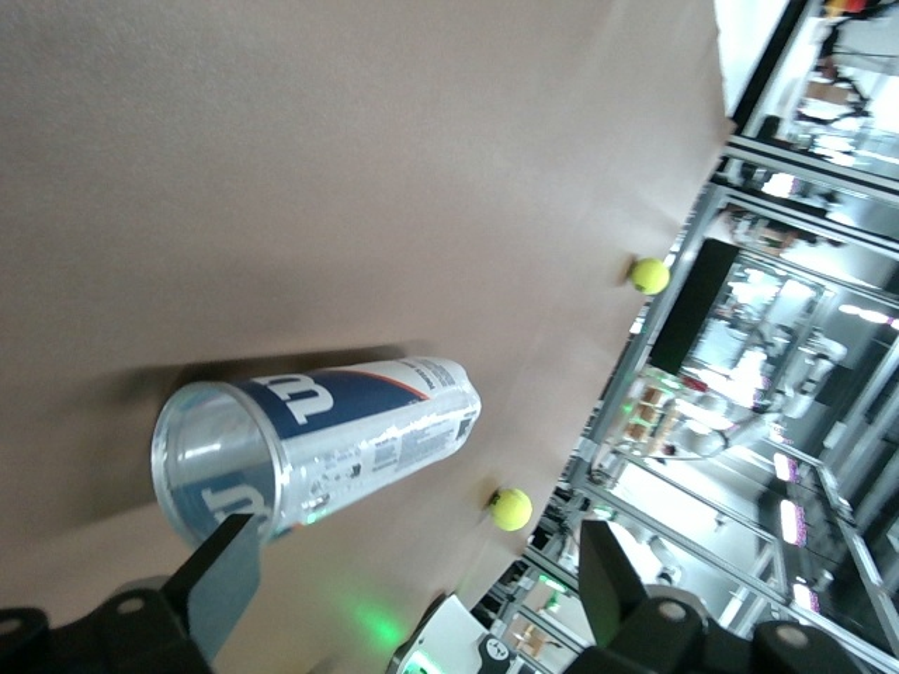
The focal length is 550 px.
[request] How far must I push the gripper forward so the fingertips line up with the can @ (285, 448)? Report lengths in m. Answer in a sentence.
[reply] Looking down the gripper's axis, the fingertips are behind the can @ (285, 448) by 0.058 m.
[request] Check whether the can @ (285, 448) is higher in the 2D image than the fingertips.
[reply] Yes.
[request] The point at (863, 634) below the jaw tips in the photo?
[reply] Yes.
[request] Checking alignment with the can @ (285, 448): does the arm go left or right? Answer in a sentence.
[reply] For alignment with the can @ (285, 448), the direction of travel is left.
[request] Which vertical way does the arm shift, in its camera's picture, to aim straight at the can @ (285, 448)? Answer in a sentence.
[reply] Seen from the hand camera, aiming at the can @ (285, 448) calls for a shift up.
